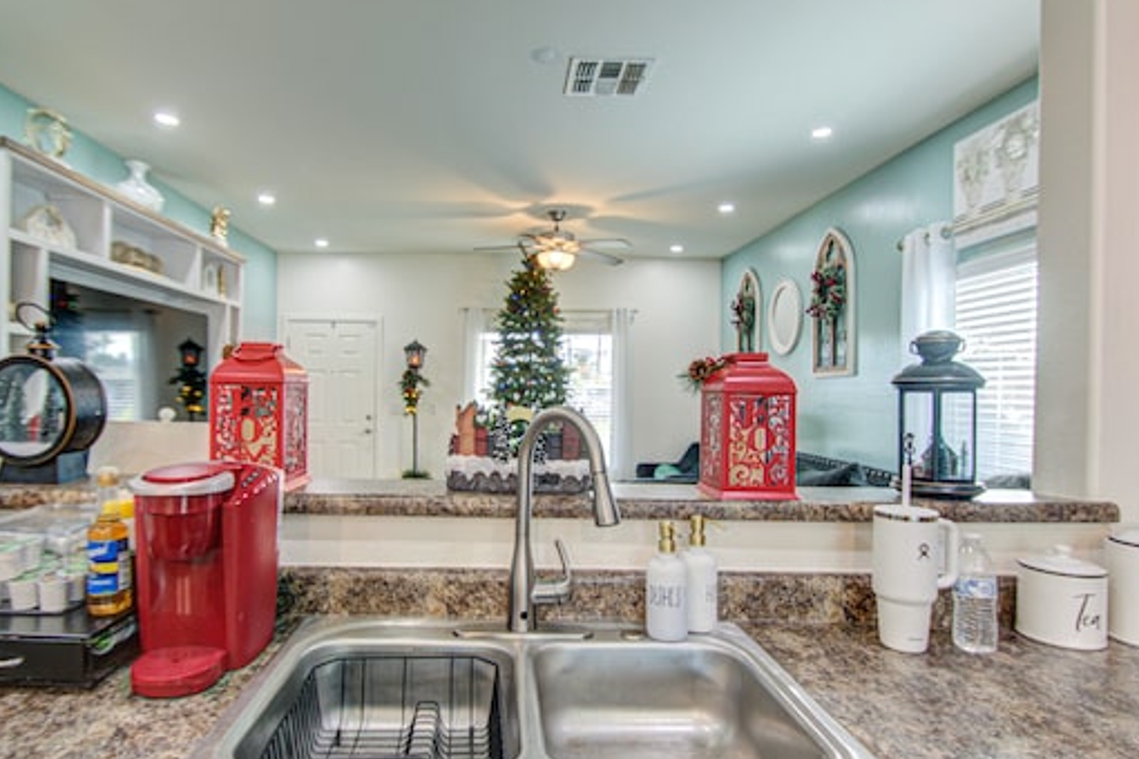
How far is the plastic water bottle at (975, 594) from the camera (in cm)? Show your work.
Edges: (975, 534), (975, 654)
Actual size ≈ 19.5 cm
Size in pixels = 654 - 534 = 120 px
Focal length ≈ 630 px
Distance from the camera = focal length × actual size / size in pixels = 630 × 19.5 / 120 = 102.4 cm
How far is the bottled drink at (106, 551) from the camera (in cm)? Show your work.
Edges: (108, 467), (108, 617)
Actual size ≈ 21.4 cm
Size in pixels = 617 - 467 = 150 px
Distance from the camera = focal length × actual size / size in pixels = 630 × 21.4 / 150 = 89.9 cm
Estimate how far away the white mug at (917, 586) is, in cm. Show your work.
Edges: (914, 505), (908, 653)
Actual size ≈ 23.7 cm
Size in pixels = √((914 - 908)² + (653 - 505)²) = 148 px
Distance from the camera = focal length × actual size / size in pixels = 630 × 23.7 / 148 = 100.9 cm
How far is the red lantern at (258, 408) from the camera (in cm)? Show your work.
Edges: (283, 346), (283, 488)
Actual size ≈ 26.2 cm
Size in pixels = 488 - 346 = 142 px
Distance from the camera = focal length × actual size / size in pixels = 630 × 26.2 / 142 = 116.2 cm
